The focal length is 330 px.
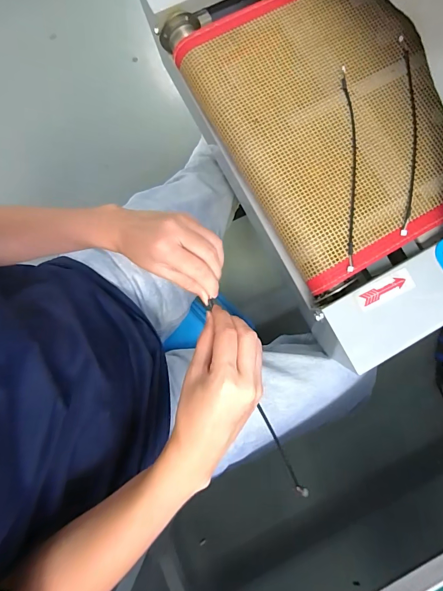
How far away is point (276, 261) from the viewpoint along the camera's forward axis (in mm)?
1029

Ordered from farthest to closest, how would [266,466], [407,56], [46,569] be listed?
1. [266,466]
2. [407,56]
3. [46,569]

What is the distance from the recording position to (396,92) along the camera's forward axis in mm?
391

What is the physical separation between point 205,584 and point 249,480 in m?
0.254

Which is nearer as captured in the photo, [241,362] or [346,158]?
[241,362]

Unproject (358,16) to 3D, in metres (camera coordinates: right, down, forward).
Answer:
(0.194, -0.397, 0.398)

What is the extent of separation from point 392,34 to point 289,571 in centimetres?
125.1

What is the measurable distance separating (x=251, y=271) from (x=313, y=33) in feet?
2.361

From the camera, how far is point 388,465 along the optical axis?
1.013 m

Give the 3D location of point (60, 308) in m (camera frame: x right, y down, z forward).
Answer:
(-0.169, 0.008, 0.388)

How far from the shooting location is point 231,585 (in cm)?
101.1

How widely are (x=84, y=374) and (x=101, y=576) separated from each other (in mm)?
157

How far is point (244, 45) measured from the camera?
1.356ft

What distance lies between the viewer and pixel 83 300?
41.3 centimetres

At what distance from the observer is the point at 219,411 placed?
0.266 metres

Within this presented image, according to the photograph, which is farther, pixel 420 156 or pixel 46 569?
pixel 420 156

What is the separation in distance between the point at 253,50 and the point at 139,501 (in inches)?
20.44

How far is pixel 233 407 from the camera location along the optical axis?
0.268m

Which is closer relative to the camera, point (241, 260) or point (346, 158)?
point (346, 158)

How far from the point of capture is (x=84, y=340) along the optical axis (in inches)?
15.01

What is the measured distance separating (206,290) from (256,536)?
1.022m

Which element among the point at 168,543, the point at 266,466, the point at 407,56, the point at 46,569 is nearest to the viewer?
the point at 46,569

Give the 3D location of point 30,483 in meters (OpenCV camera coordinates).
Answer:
(-0.149, 0.144, 0.314)
